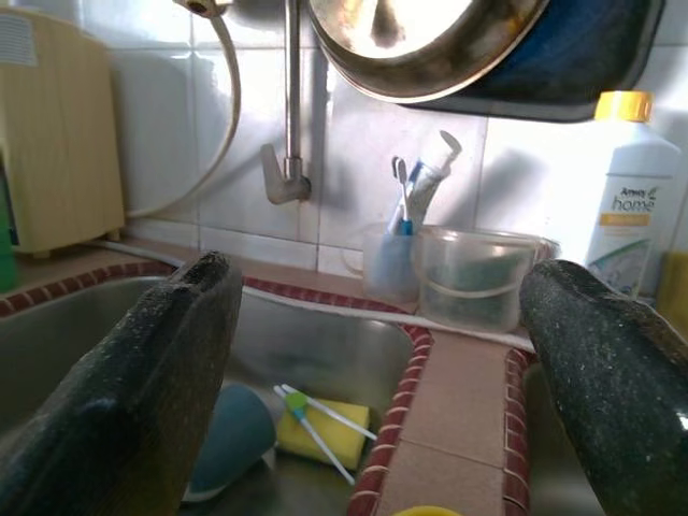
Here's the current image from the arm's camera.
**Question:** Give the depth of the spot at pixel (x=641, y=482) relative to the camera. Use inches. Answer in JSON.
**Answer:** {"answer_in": 2.5}

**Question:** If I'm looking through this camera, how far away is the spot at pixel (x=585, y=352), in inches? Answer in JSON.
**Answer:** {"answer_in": 3.0}

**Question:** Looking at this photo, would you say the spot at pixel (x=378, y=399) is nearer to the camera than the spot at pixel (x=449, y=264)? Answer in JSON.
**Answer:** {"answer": false}

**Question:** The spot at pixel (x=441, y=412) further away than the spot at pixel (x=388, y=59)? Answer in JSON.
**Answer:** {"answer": false}

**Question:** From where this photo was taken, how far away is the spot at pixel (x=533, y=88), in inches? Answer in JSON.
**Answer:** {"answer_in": 16.0}

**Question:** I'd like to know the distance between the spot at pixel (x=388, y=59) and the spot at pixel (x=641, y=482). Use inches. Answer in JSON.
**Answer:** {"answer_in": 16.3}

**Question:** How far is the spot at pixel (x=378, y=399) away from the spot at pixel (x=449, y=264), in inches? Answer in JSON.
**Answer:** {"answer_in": 7.0}

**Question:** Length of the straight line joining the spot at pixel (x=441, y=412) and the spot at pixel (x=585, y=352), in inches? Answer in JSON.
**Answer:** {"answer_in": 9.8}

